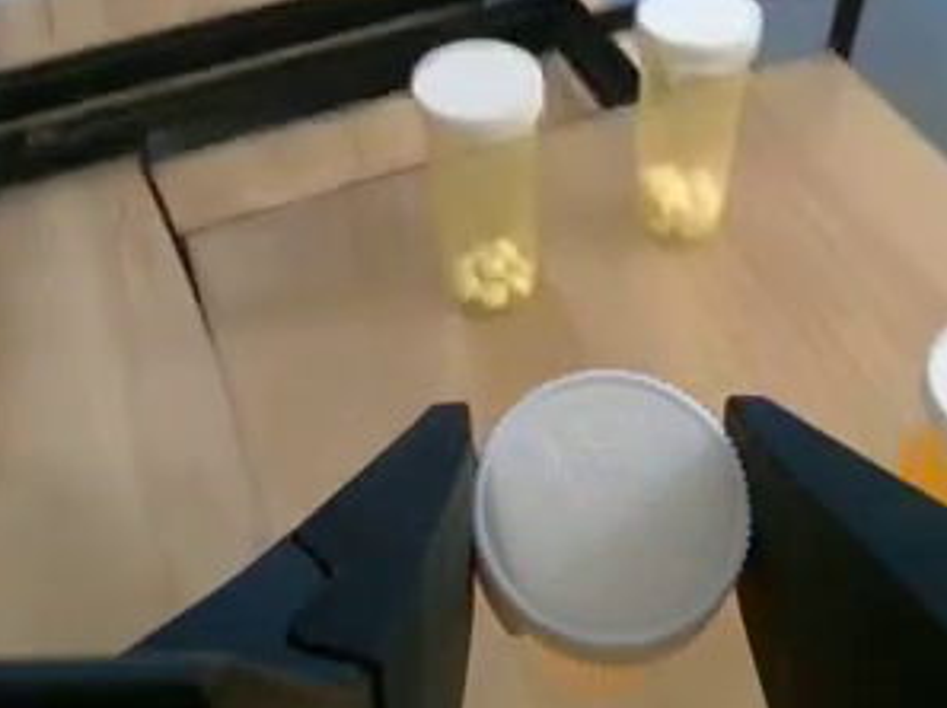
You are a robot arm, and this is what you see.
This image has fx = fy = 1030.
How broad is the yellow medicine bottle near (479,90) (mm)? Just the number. 22
